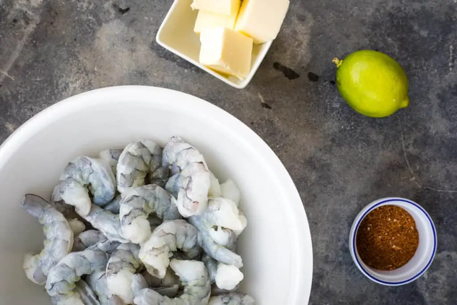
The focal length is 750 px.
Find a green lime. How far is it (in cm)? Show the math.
Location: (372, 82)
Opposite edges: (333, 59), (407, 105)
Size in the image = sqrt((407 - 333)^2 + (105 - 59)^2) = 87 px
True size ≈ 6.7 cm
Depth = focal length * true size / size in the image = 750 * 6.7 / 87 = 57.8 cm
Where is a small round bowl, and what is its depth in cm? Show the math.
Location: (420, 252)
Opposite edges: (381, 283), (418, 205)
Size in the image = sqrt((418 - 381)^2 + (283 - 205)^2) = 86 px
True size ≈ 6.9 cm
Depth = focal length * true size / size in the image = 750 * 6.9 / 86 = 60.2 cm
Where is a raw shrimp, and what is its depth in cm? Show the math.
Location: (52, 240)
Opposite edges: (43, 283), (46, 202)
Size in the image = sqrt((46 - 43)^2 + (283 - 202)^2) = 81 px
True size ≈ 5.7 cm
Depth = focal length * true size / size in the image = 750 * 5.7 / 81 = 52.8 cm
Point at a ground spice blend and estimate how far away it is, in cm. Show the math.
Location: (387, 238)
Opposite edges: (371, 267), (403, 209)
Size in the image = sqrt((403 - 371)^2 + (267 - 209)^2) = 66 px
True size ≈ 5.4 cm
Depth = focal length * true size / size in the image = 750 * 5.4 / 66 = 61.4 cm
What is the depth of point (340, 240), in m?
0.62
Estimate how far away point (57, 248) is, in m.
0.52
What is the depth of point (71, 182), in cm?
53.3
